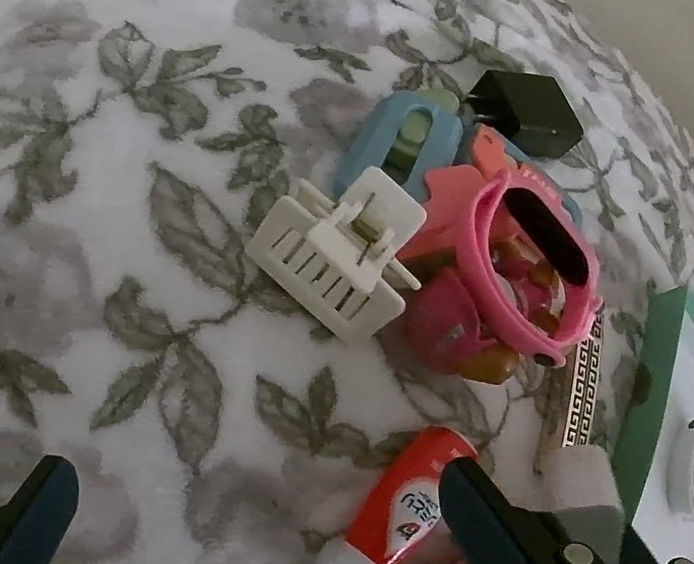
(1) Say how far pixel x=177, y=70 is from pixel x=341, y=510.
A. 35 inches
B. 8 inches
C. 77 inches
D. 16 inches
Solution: B
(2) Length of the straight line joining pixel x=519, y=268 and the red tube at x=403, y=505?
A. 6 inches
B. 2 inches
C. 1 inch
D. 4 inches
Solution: D
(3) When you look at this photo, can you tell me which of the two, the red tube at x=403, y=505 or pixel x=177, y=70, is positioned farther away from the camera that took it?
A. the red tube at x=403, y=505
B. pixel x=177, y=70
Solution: B
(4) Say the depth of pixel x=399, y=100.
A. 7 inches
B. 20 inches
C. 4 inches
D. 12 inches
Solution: A
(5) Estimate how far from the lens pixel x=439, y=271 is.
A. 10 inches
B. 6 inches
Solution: B
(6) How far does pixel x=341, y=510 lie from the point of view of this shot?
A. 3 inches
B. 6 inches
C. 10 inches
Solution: B
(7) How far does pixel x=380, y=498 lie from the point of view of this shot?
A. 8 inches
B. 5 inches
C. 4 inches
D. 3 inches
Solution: B
